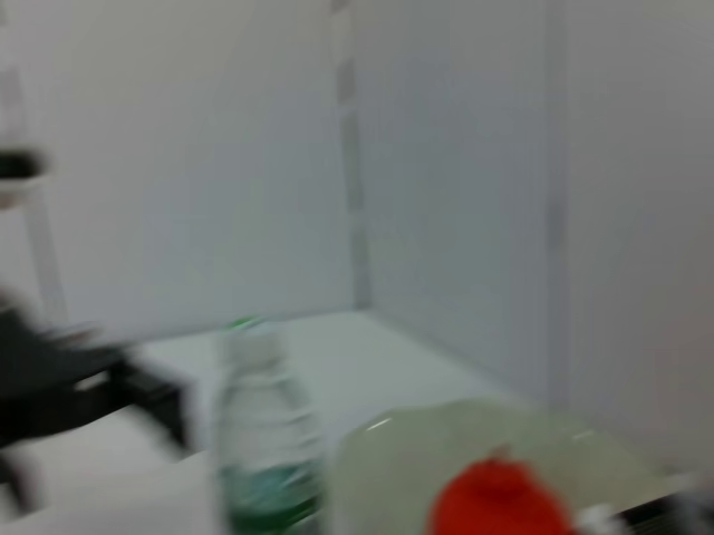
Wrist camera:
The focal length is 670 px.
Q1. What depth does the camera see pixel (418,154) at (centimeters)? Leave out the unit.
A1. 85.5

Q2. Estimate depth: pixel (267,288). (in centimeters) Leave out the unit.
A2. 91.2

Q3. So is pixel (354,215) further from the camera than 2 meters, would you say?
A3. No

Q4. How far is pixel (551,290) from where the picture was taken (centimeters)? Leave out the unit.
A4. 65.9

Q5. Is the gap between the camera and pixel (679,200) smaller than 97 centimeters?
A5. Yes

